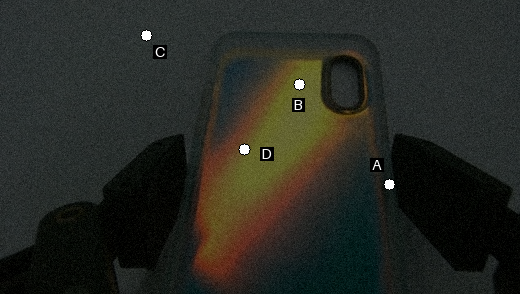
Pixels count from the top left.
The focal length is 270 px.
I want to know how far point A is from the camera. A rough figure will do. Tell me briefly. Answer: 3 in.
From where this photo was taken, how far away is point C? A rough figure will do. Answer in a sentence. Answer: The depth is 5 in.
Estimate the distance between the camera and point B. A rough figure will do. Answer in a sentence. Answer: I'd estimate 4 in.
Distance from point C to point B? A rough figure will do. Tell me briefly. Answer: Best guess: 4 in.
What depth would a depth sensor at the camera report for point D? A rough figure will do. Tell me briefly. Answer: 4 in or so.
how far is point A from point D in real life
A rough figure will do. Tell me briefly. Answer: Best guess: 2 in.
